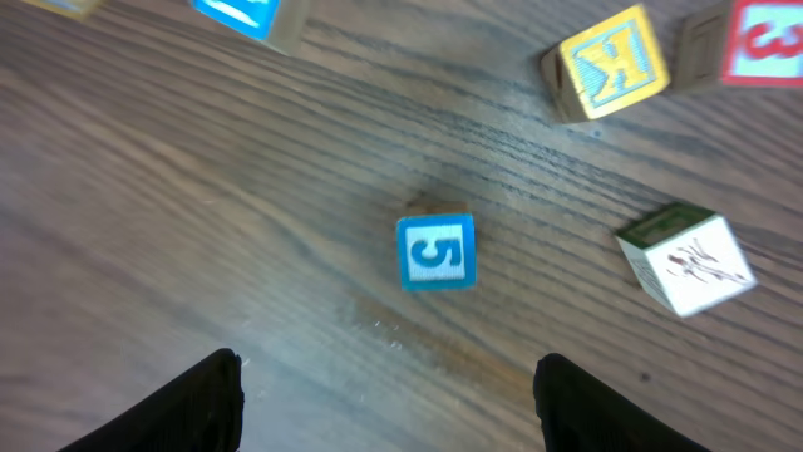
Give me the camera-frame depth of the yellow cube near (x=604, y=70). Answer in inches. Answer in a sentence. The distance from the camera to the yellow cube near (x=604, y=70) is 5.6 inches.
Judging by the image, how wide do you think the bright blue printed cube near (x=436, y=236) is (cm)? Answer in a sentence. The width across the bright blue printed cube near (x=436, y=236) works out to 3.0 centimetres.
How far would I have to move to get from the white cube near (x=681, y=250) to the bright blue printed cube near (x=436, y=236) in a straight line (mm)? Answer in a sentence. Measured point to point, the white cube near (x=681, y=250) and the bright blue printed cube near (x=436, y=236) are 93 millimetres apart.
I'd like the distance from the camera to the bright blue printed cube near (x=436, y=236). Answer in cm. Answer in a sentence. The bright blue printed cube near (x=436, y=236) appears at a camera distance of 16.1 centimetres.
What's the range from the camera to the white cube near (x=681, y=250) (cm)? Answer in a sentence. The white cube near (x=681, y=250) has a depth from the camera of 15.2 centimetres.
